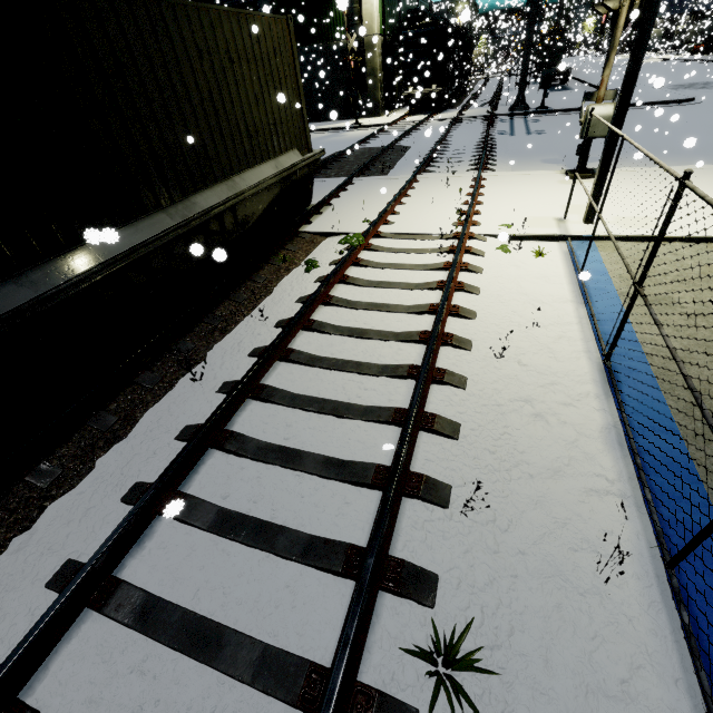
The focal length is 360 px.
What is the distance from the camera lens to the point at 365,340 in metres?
5.20

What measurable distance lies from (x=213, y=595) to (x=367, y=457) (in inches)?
66.5

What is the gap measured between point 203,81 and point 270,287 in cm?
347

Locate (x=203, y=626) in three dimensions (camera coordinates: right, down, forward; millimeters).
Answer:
(-1105, 1949, 2572)

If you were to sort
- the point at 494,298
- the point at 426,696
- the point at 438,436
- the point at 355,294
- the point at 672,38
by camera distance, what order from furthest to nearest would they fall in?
the point at 672,38
the point at 355,294
the point at 494,298
the point at 438,436
the point at 426,696

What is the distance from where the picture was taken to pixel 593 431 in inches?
145

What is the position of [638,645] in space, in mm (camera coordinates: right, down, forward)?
(1868, 1912, 2357)

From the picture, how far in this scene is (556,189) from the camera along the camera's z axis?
955 centimetres

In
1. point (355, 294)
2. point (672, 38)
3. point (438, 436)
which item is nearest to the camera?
point (438, 436)

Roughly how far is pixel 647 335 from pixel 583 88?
4315 centimetres

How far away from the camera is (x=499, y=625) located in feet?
8.20

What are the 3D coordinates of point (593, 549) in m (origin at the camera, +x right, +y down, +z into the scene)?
(1.88, 1.53, 2.83)

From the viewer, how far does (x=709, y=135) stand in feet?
45.1

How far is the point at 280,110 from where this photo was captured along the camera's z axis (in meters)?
7.95

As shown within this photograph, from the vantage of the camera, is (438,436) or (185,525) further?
(438,436)

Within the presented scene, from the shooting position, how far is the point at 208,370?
512 cm

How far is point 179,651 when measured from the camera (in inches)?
97.5

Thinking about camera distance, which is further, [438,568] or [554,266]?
[554,266]

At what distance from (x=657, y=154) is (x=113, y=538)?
58.3ft

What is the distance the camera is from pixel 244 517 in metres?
3.20

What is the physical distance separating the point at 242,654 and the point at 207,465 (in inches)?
68.6

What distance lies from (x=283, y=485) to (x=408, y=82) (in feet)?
100
